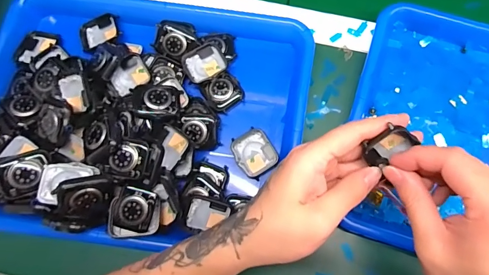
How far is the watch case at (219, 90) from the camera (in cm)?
37.7
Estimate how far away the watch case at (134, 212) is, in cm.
31.5
